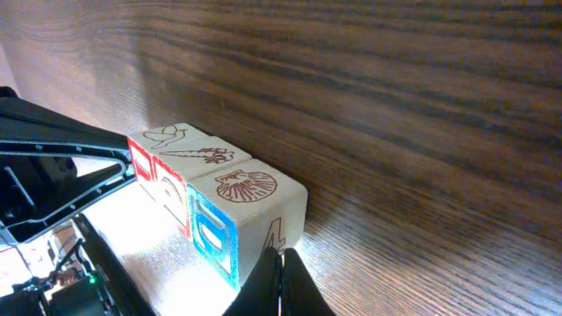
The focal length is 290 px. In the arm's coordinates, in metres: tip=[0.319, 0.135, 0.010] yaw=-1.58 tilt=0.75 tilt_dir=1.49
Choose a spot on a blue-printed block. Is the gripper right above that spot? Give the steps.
Blue-printed block: at (234, 213)
Where the gripper would land: (315, 233)
Gap right in the image: about -0.008 m
Gap up in the image: about 0.020 m
Image right, in the arm's axes = (cos(yaw), sin(yaw)) = (cos(-1.58), sin(-1.58)) = (-0.009, -1.000)
Image up, in the arm's axes = (-sin(yaw), cos(yaw)) = (1.000, -0.009)
Move = gap right * image right + gap up * image up = -0.008 * (-0.009, -1.000) + 0.020 * (1.000, -0.009) = (0.020, 0.008) m
New position = tip + move = (0.319, 0.135) + (0.020, 0.008) = (0.339, 0.143) m
Length of the move = sqrt(0.020^2 + 0.008^2) = 0.022 m
Lined up (within 0.02 m)? 0.022 >= 0.02, so no
